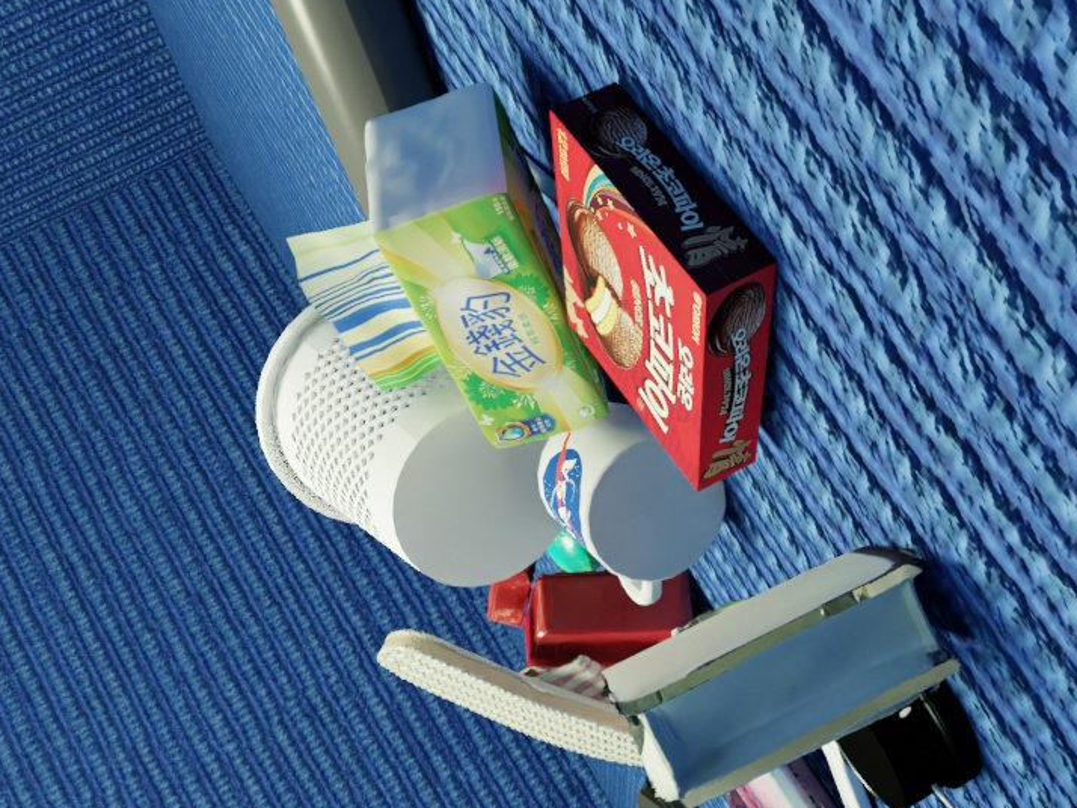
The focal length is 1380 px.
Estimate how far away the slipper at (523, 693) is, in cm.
108.6
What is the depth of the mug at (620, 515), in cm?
87.0
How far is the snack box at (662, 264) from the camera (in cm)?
67.7
